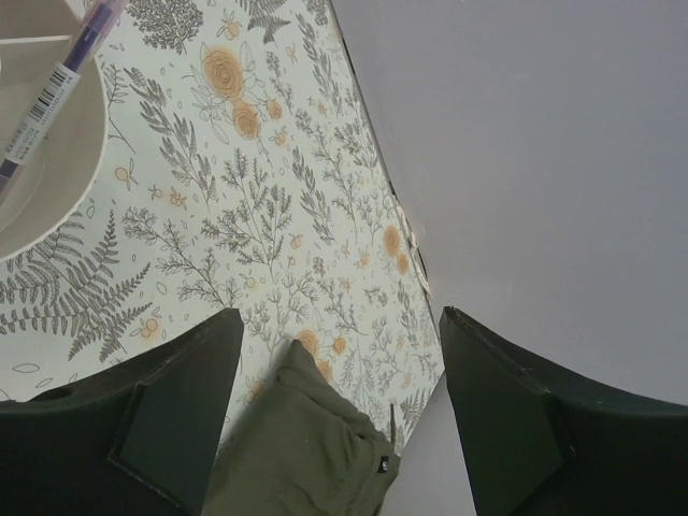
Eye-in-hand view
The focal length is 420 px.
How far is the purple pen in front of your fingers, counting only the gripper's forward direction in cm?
8.4 cm

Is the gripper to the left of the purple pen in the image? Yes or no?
no

